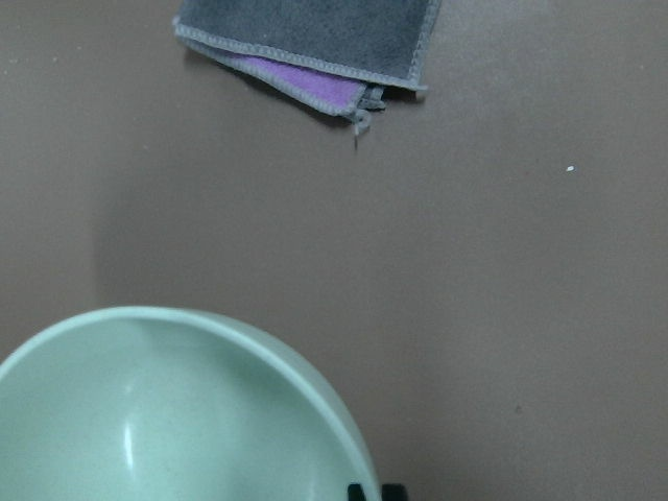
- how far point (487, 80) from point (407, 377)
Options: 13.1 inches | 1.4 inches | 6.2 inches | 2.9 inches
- 6.2 inches
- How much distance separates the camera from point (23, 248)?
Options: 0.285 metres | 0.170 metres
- 0.285 metres
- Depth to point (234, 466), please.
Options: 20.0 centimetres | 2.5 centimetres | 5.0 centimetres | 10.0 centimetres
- 20.0 centimetres
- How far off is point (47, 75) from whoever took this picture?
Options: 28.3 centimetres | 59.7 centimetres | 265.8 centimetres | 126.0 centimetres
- 28.3 centimetres
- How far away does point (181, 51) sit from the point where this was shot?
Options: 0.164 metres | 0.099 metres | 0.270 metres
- 0.270 metres
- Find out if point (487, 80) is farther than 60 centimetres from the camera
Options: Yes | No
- No
